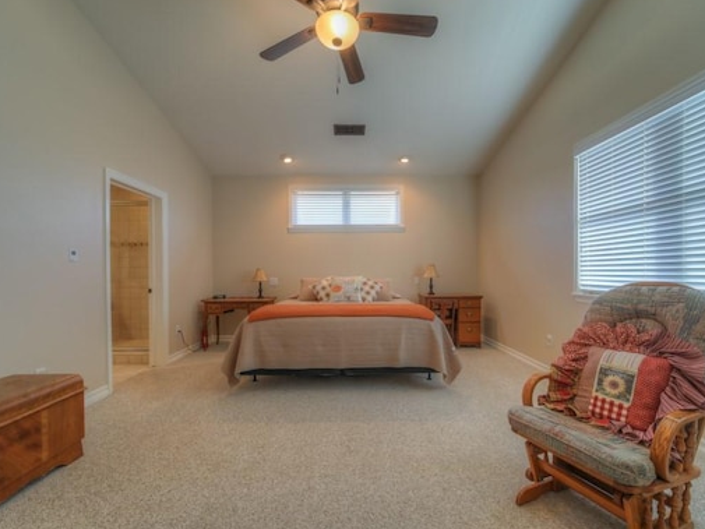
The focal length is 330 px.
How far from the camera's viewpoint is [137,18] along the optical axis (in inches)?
111

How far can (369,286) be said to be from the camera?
4.40 metres

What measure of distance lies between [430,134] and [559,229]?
1.92 meters

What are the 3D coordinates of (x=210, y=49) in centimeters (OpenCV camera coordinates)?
(-132, -199, 309)

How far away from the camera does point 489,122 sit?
395 centimetres

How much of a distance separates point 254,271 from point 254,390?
2389 mm

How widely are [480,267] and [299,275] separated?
2803 mm

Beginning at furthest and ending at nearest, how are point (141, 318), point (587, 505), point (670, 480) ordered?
point (141, 318)
point (587, 505)
point (670, 480)

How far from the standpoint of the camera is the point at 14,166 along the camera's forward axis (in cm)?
213

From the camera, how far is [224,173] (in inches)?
197

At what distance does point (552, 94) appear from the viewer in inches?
132

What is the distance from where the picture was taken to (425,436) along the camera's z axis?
6.97 feet

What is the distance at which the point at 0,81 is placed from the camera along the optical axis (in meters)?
2.08

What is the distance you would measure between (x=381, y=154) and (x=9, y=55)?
3.57m

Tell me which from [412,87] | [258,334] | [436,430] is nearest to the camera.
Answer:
[436,430]

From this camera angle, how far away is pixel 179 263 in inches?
161

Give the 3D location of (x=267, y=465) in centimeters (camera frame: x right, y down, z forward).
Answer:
(-48, 114, 181)

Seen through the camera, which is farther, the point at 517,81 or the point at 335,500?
the point at 517,81

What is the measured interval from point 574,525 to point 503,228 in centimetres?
354

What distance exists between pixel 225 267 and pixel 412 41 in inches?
151

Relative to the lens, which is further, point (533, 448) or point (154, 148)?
point (154, 148)

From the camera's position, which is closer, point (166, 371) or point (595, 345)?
point (595, 345)

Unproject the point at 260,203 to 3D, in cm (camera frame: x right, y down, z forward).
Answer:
(-142, -93, 505)
